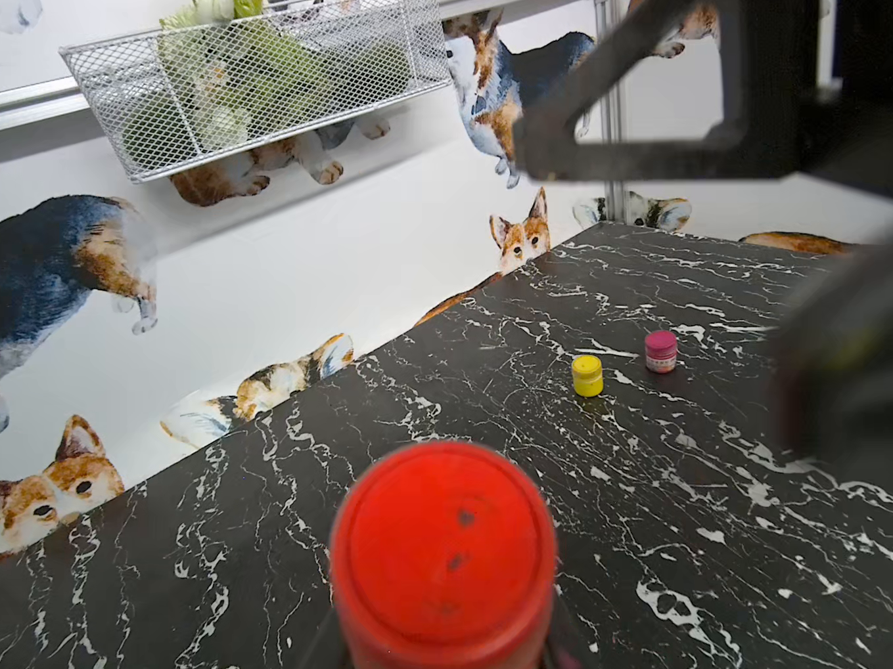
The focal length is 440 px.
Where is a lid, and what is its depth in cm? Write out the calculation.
Location: (444, 536)
Edge pixels: (330, 557), (555, 557)
Size in the image = 555 − 330 = 225 px
Real size ≈ 3.0 cm
Depth = focal length × real size ÷ size in the image = 440 × 3.0 ÷ 225 = 5.9 cm
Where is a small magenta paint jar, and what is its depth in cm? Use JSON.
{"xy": [658, 345], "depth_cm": 50.6}
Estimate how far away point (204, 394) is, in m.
0.64
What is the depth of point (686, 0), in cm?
9.9
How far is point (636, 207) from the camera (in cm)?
94.9
